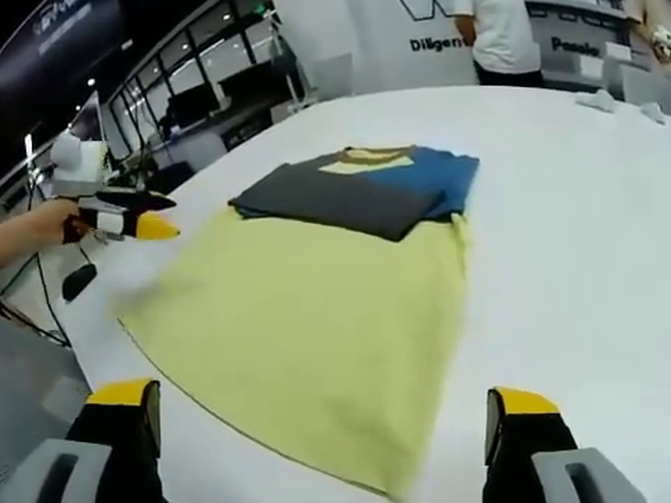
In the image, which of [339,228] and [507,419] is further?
[339,228]

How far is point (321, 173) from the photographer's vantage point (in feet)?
1.461

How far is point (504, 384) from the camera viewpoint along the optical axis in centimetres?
13.9

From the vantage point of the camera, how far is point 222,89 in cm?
339.7

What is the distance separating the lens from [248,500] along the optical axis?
117mm

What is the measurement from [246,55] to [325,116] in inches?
130.44

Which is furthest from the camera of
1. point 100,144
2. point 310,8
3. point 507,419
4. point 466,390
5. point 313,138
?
point 310,8

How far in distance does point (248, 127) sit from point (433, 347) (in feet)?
8.033

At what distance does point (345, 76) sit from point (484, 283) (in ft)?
7.654

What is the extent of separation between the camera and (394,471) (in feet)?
0.387

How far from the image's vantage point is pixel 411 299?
21.1cm

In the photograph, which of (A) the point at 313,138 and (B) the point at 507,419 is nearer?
(B) the point at 507,419

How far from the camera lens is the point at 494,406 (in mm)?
83

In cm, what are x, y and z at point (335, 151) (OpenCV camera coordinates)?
(0.2, -19.3, 54.0)

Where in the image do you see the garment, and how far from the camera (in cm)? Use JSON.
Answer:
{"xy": [357, 185], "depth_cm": 37.7}

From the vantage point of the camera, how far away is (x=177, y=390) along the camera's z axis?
19.2 centimetres

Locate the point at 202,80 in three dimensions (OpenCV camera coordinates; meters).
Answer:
(-1.974, -2.621, 3.557)

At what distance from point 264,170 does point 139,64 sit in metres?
5.359
